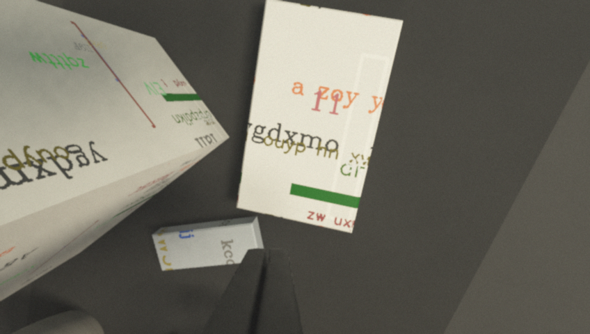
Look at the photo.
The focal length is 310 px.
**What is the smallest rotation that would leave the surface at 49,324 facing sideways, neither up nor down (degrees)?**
15

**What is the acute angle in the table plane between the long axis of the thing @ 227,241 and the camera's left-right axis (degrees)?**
10

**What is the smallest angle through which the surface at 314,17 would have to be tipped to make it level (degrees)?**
0

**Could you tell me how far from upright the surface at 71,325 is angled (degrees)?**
17

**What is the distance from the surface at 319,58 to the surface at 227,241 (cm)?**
10.5

